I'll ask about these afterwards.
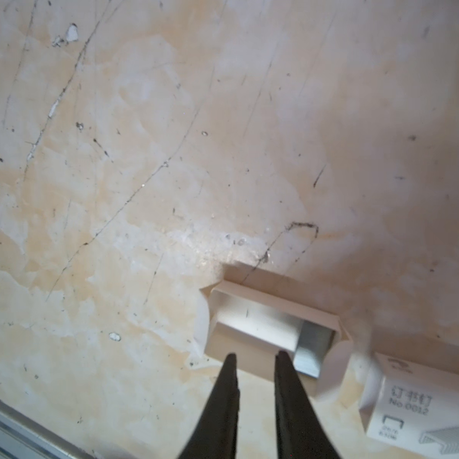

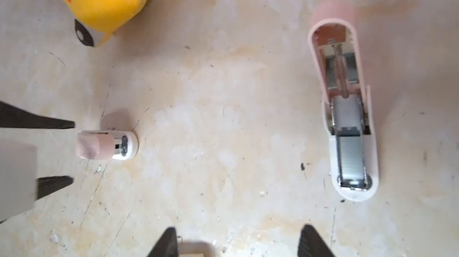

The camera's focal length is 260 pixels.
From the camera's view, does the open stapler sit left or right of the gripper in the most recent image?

Right

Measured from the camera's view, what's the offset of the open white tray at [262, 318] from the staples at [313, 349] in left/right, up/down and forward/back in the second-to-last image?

2.1 centimetres left; 1.1 centimetres up; 0.4 centimetres forward

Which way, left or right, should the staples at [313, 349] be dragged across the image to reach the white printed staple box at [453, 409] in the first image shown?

Right

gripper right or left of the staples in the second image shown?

Left

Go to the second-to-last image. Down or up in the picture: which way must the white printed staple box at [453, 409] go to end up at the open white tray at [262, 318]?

Up

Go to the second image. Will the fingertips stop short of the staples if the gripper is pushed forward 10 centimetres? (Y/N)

N

